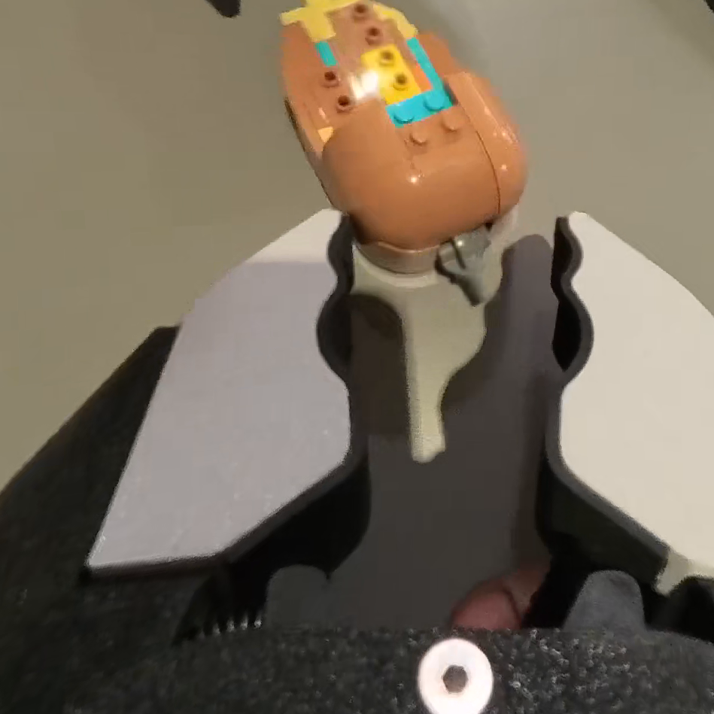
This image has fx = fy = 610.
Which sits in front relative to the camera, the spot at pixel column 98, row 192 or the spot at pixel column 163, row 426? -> the spot at pixel column 163, row 426
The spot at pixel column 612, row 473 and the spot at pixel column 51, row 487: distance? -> 0.064 m
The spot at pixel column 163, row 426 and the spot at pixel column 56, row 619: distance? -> 0.023 m
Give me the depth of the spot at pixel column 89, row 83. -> 0.171 m
